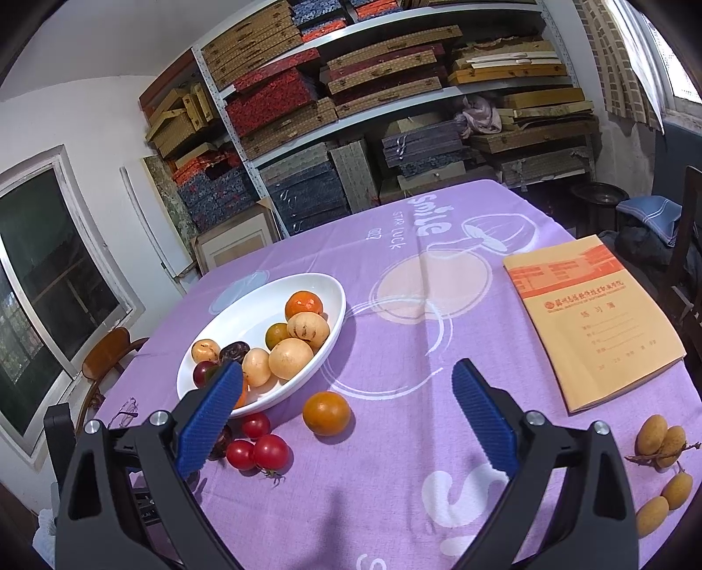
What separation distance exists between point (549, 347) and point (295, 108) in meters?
1.319

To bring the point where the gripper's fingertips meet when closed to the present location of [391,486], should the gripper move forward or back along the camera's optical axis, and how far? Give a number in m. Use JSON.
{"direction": "forward", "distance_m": 0.024}

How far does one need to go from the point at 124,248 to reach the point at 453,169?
1846mm

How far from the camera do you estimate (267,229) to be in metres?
1.418

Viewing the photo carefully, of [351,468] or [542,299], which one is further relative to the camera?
[542,299]

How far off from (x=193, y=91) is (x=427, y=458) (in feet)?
6.410

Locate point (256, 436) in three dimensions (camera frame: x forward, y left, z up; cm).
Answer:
(21.9, 8.6, -14.1)

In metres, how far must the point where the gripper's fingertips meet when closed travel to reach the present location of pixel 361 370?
0.141

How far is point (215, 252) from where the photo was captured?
1537 millimetres

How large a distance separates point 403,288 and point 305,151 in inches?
47.84

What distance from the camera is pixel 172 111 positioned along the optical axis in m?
1.149

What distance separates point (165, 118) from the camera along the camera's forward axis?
1.130 m

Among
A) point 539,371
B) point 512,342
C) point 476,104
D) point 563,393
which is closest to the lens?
point 563,393

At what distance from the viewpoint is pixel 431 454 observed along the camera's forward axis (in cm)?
16.2

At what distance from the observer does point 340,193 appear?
138.0 cm

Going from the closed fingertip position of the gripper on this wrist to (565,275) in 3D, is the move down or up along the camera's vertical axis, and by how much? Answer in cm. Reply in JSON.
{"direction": "up", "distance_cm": 5.2}

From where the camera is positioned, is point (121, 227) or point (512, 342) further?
point (121, 227)

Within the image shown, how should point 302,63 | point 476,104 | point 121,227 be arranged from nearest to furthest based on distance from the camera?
point 302,63 < point 476,104 < point 121,227

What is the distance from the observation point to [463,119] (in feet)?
3.641

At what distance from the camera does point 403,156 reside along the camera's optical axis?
1.194 m

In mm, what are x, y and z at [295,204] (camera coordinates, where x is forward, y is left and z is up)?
(1441, 284, 470)

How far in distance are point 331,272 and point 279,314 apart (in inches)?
4.75

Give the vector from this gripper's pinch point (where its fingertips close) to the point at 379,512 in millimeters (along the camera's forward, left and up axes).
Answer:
(8, -22, -118)

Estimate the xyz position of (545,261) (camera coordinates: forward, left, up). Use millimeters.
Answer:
(260, -241, 33)

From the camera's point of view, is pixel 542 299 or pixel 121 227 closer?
pixel 542 299

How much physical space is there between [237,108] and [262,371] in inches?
53.15

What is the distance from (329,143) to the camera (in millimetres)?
1294
